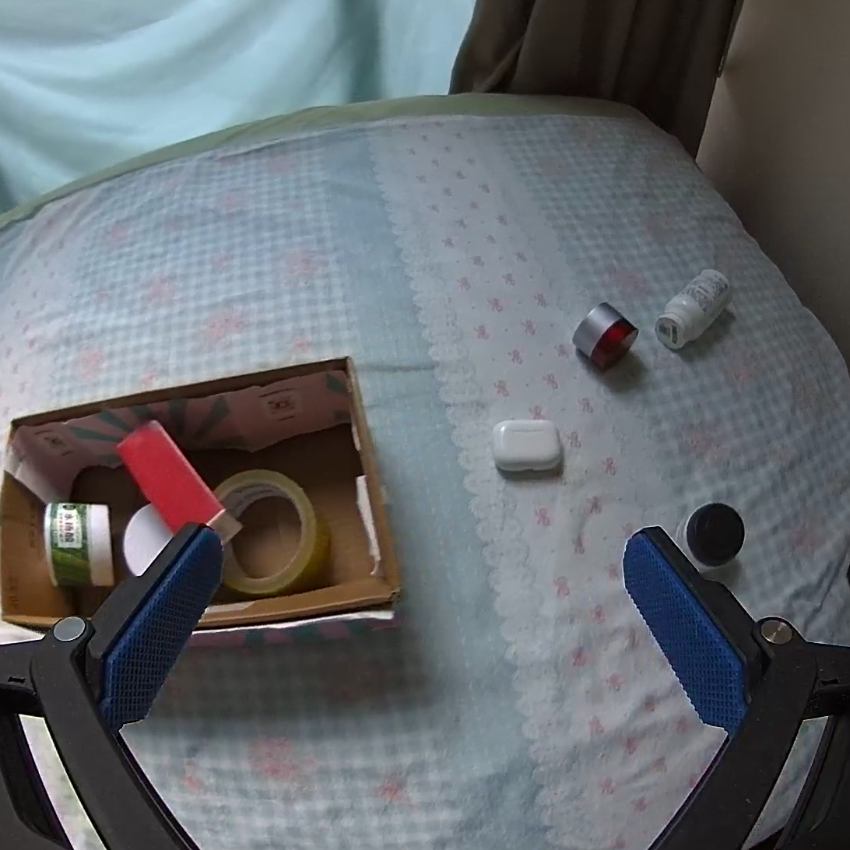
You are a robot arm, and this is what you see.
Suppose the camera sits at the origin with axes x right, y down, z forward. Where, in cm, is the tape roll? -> (-12.4, 11.4, 37.1)
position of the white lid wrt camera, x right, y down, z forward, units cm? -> (-22.0, 11.5, 32.0)
